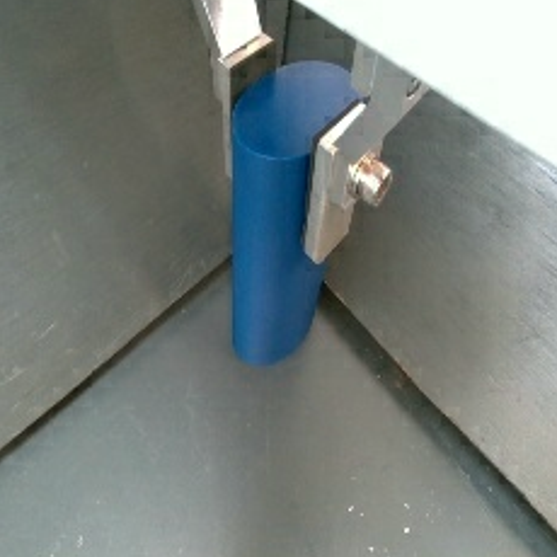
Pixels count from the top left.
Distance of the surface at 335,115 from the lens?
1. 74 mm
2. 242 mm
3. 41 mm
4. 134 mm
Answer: 4
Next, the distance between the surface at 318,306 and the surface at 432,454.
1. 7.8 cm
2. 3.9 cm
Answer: 1
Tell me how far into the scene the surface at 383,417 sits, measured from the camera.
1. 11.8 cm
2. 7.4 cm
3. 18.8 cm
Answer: 3
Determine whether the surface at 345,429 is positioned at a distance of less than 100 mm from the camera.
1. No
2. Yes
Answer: 1
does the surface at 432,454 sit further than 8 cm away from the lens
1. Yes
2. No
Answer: 1
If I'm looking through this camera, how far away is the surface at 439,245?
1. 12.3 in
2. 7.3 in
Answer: 2
